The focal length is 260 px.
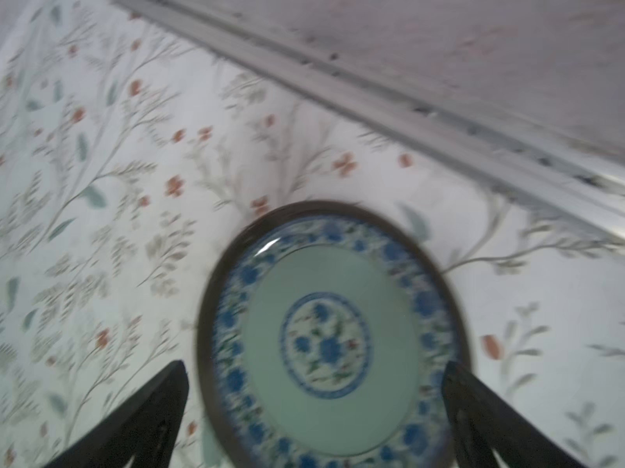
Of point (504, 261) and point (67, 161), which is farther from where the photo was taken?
point (67, 161)

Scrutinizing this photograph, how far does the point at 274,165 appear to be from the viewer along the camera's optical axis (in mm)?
182

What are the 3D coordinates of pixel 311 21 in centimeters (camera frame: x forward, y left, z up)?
(18.6, 0.0, 14.3)

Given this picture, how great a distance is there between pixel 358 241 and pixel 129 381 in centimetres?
20.0

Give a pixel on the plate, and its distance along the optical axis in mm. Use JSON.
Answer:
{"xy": [329, 344], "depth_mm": 153}

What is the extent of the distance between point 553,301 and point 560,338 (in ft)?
0.052

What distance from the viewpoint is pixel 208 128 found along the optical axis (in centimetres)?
20.4

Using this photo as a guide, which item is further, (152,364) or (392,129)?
(152,364)

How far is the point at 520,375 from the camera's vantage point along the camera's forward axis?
0.125 m

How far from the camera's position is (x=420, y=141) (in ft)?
0.500

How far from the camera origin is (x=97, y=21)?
0.877 feet

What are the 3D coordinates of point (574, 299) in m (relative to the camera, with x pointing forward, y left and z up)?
(0.122, -0.123, -0.029)

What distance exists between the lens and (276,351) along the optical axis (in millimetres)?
163

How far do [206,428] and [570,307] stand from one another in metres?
0.218

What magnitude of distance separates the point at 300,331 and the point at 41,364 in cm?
25.0

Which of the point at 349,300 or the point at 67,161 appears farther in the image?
the point at 67,161

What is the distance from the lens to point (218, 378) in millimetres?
168

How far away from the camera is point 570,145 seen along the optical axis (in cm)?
12.8
